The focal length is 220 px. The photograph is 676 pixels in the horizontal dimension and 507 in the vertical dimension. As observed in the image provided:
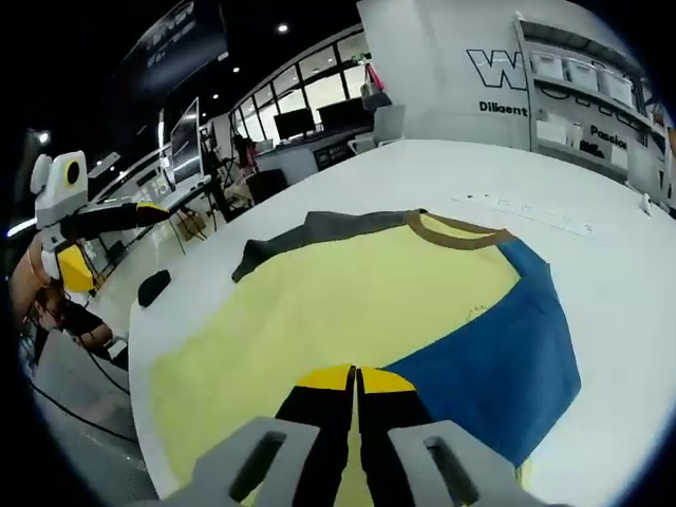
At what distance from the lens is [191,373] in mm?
166

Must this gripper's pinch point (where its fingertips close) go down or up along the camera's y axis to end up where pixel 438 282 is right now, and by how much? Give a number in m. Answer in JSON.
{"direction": "up", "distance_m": 0.038}

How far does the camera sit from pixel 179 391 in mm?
148

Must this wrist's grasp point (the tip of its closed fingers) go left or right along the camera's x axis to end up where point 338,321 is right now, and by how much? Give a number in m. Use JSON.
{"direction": "left", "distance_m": 0.022}

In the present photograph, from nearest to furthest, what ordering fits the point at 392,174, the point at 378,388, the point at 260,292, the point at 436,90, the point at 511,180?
the point at 378,388 < the point at 260,292 < the point at 511,180 < the point at 392,174 < the point at 436,90

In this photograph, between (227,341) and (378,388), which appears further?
(227,341)

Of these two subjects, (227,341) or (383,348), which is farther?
(227,341)

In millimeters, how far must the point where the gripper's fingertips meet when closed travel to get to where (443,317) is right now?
79

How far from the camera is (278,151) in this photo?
6.934 ft

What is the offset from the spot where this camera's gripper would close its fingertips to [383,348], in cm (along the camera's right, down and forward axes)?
(1.4, 0.9, 3.4)

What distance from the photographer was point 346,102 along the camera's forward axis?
9.085 ft

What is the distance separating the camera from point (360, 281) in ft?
0.738

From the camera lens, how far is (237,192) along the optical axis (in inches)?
115.95

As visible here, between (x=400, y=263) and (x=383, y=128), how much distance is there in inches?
84.89

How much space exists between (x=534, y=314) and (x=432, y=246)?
0.453ft

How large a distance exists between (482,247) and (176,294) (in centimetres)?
46.8

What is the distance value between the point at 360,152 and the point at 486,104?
1.498 m

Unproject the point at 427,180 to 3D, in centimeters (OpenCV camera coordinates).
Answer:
(16.2, -17.9, 43.0)

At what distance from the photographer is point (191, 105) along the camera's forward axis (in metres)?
0.373

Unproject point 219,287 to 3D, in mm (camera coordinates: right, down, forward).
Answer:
(-192, 34, 283)

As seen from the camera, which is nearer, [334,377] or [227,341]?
[334,377]

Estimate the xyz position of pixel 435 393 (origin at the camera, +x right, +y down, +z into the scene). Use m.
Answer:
(0.056, 0.086, 0.122)

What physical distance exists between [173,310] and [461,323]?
1.276 feet

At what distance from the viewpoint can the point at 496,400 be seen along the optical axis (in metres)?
0.102

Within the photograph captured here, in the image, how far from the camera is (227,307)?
236mm

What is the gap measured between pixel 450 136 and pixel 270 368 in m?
1.090

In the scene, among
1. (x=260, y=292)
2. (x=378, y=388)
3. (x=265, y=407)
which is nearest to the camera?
(x=378, y=388)
